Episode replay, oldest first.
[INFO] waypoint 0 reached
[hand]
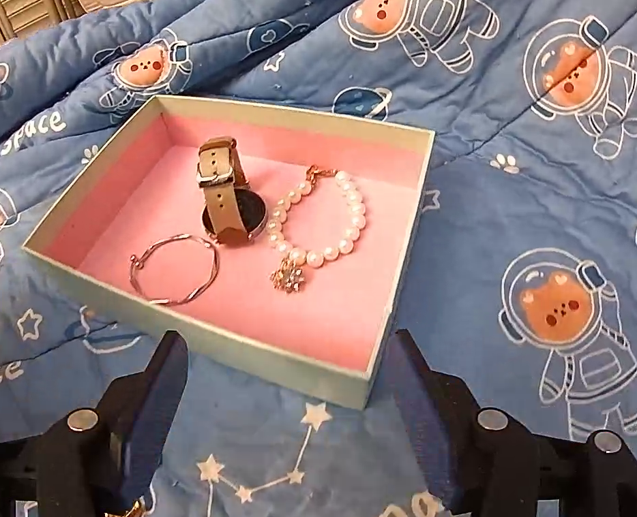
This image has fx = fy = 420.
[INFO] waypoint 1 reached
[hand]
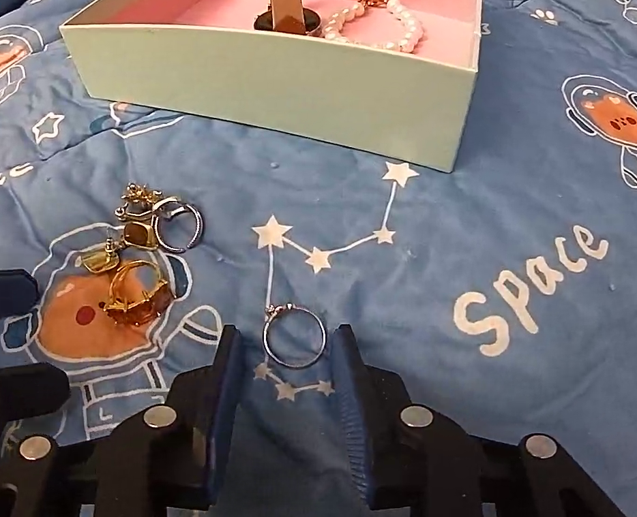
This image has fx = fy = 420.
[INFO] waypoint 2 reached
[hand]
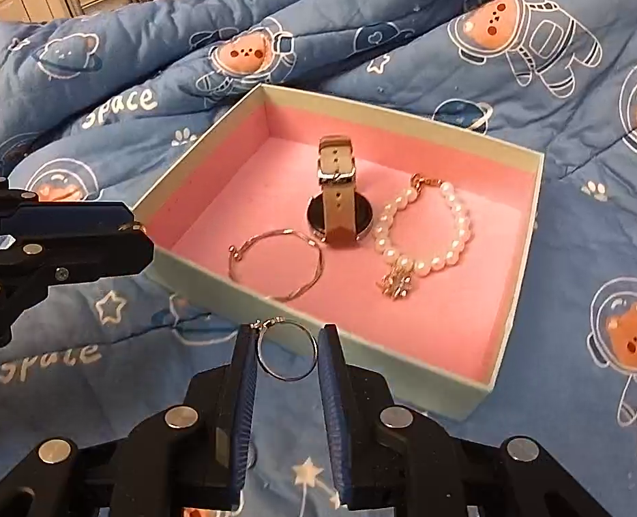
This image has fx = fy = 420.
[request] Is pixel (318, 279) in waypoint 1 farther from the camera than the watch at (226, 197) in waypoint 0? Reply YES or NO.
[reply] NO
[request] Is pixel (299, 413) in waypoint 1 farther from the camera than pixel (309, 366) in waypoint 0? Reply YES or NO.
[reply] NO
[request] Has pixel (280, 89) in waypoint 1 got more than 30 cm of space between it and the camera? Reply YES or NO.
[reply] NO
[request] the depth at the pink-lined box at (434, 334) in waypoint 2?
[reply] 21.3 cm
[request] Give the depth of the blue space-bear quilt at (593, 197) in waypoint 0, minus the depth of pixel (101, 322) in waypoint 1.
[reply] 12.3 cm
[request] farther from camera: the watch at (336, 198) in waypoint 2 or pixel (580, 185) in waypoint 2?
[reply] Pixel (580, 185) in waypoint 2
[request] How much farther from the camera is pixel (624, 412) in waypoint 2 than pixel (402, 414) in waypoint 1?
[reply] 8.7 cm
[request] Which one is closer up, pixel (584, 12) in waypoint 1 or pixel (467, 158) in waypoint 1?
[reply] Pixel (467, 158) in waypoint 1
